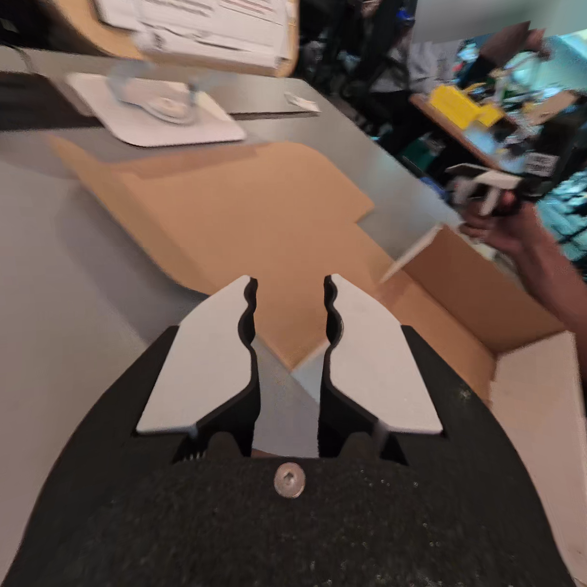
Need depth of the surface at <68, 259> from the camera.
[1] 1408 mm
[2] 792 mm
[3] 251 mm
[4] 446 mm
3
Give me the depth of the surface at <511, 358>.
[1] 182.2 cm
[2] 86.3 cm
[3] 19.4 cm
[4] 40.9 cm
4
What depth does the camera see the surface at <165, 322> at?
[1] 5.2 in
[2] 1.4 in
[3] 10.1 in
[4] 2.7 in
3
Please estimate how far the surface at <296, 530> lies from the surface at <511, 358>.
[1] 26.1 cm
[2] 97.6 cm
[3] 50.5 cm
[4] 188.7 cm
3
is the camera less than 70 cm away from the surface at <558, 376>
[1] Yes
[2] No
1
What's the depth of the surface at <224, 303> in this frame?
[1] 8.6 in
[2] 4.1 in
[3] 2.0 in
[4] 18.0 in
2
